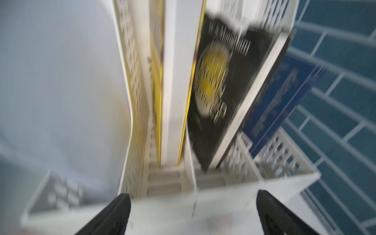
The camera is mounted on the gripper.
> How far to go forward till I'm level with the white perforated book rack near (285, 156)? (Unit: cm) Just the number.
10.4
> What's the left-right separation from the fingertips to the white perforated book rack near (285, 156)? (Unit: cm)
15.4 to the right
